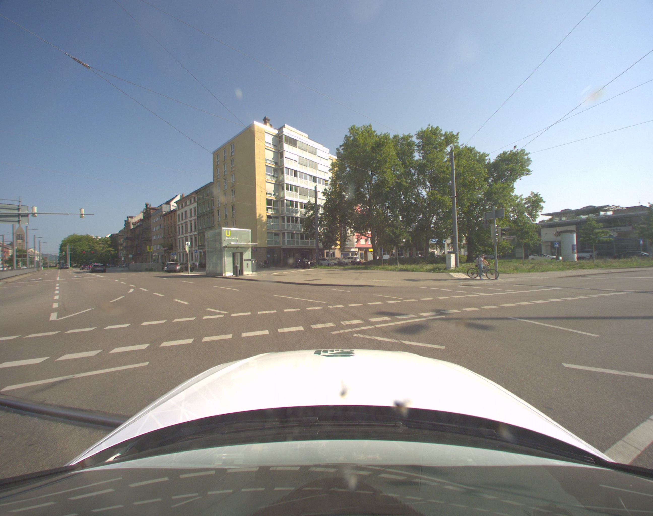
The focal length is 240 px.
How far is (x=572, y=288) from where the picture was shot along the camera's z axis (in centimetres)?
933

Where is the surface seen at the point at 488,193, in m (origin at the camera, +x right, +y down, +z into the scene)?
(21.37, -8.47, 33.23)

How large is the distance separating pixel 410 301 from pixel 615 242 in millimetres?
61797

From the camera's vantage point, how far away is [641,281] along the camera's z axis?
10883 mm

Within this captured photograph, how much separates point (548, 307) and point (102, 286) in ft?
60.7

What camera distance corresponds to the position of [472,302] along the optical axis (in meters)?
6.65

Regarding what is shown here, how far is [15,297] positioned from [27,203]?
1583cm

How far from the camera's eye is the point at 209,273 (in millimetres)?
21821

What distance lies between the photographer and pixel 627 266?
19.6 m

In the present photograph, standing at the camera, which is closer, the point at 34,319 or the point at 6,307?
the point at 34,319

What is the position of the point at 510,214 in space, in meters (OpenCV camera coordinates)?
(25.22, -5.84, 34.35)

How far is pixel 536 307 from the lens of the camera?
5.94 m

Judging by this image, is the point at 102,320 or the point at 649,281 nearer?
the point at 102,320

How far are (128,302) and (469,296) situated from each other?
35.3 feet

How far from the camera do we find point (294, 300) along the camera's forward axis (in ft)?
24.6

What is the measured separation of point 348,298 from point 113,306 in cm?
682

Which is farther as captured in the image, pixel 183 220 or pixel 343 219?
pixel 183 220

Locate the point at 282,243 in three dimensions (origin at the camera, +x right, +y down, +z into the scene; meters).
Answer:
(-8.24, -2.18, 41.48)

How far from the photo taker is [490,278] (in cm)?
1411

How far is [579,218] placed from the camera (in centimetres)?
4591

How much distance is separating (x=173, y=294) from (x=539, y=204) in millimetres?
43671

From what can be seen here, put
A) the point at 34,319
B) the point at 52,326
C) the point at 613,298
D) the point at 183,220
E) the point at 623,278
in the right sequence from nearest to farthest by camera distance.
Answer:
the point at 52,326
the point at 34,319
the point at 613,298
the point at 623,278
the point at 183,220

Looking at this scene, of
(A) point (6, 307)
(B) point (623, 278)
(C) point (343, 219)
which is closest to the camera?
(A) point (6, 307)
